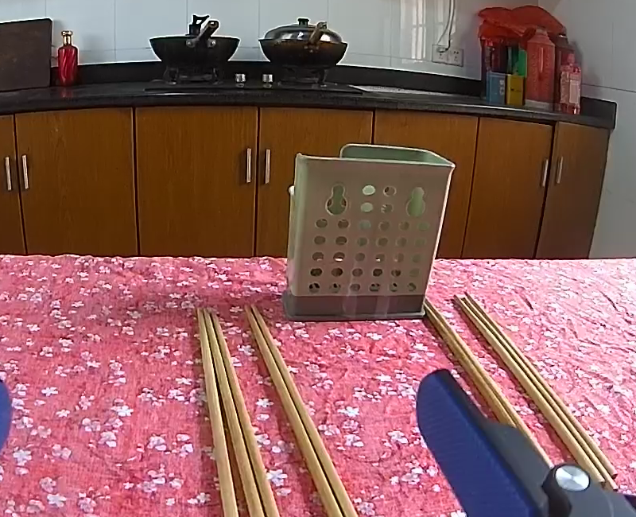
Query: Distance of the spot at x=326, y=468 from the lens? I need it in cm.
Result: Close to 25.9 centimeters.
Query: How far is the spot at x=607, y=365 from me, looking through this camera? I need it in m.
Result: I'd estimate 0.391 meters.
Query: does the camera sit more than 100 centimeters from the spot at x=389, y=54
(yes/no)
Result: yes
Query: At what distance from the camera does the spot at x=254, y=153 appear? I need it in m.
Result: Around 1.506 meters.
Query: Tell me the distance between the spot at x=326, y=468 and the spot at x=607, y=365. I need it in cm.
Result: My estimate is 29.8 centimeters.
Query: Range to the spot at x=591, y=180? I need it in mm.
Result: Around 1921 millimeters.
